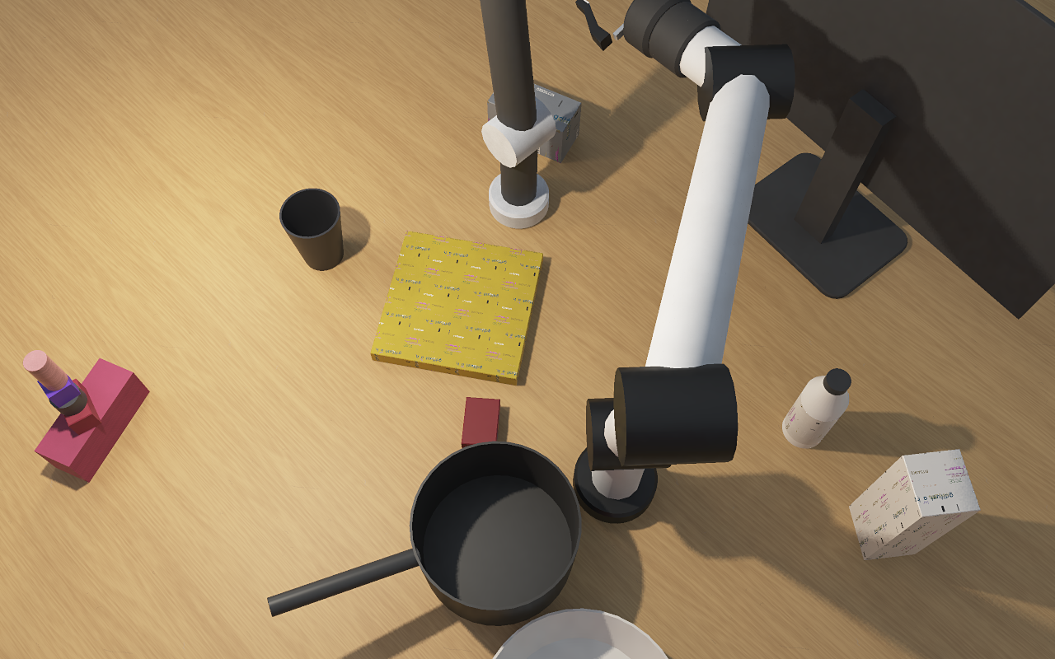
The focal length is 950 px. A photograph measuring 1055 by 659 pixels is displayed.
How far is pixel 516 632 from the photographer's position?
1.120m

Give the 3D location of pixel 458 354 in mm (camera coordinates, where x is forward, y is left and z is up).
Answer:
(1308, 94, -34)

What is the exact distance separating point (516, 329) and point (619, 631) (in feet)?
1.393

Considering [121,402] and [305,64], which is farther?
[305,64]

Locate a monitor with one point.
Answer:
(912, 137)

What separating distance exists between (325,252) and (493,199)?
257mm

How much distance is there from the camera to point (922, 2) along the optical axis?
1.051 metres

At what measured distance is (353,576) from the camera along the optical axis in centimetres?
106.6

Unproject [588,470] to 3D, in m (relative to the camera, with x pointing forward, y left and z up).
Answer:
(1.222, -0.079, -0.181)

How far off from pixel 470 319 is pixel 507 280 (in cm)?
8.1

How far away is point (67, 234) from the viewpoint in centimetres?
141.9

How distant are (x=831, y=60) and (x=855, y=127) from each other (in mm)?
92

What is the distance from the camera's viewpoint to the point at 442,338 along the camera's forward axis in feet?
4.328

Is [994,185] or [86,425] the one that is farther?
[86,425]

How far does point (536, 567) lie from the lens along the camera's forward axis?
1.195 metres

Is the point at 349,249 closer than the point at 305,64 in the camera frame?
Yes

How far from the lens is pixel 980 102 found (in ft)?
3.492

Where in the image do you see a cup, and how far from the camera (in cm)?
[312, 221], 138.2 cm

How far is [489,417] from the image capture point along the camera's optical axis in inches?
49.73
